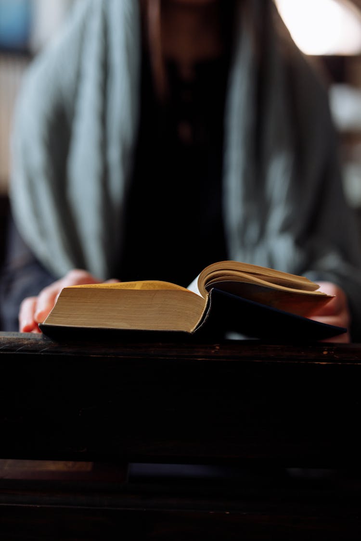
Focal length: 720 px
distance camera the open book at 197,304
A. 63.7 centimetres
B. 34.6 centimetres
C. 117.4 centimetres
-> A.
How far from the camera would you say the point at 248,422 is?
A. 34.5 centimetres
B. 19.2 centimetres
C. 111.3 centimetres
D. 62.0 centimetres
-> D.
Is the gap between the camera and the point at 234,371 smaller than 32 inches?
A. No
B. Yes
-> B.
